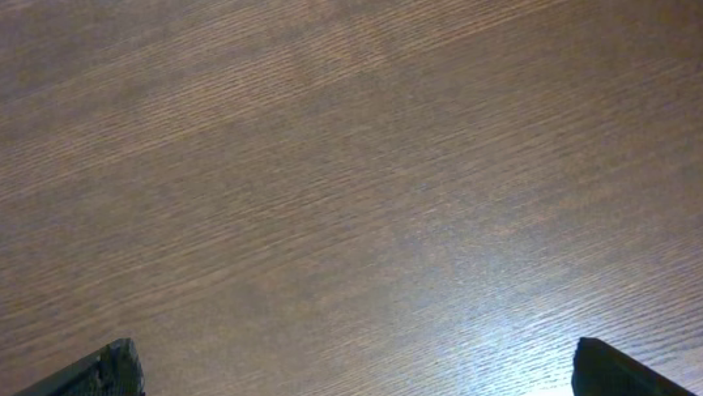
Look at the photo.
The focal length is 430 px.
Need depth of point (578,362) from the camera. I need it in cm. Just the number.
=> 9.2
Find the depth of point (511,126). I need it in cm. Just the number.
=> 30.2
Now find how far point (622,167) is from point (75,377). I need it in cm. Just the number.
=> 34.4
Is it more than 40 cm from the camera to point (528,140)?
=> no
